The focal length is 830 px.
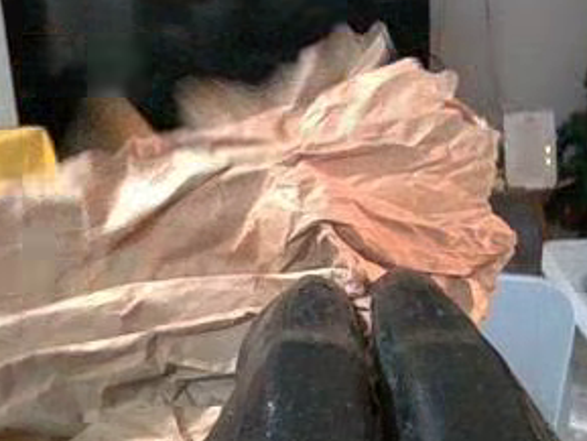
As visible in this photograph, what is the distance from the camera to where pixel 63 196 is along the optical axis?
0.145m

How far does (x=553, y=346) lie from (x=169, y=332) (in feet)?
2.520

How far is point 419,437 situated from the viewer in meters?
0.063

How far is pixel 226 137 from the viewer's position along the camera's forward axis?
0.151 metres

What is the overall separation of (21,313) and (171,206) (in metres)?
0.029

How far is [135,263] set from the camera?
0.438 feet

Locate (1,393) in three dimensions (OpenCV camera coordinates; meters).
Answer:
(-0.045, 0.027, 0.125)

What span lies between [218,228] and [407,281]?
0.050 meters

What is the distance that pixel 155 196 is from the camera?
13.8 centimetres

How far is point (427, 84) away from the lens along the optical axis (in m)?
0.158

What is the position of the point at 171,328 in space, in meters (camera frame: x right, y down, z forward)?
(-0.018, 0.016, 0.123)

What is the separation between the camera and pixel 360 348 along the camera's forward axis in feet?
0.248

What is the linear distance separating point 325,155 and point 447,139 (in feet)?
0.072

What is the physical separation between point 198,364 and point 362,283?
2.7cm

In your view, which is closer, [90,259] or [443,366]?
[443,366]

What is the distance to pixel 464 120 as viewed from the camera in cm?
15.1

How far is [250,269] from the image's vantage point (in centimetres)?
13.1

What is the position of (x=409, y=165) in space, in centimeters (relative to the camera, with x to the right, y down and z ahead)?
(2.0, -0.9, 14.3)
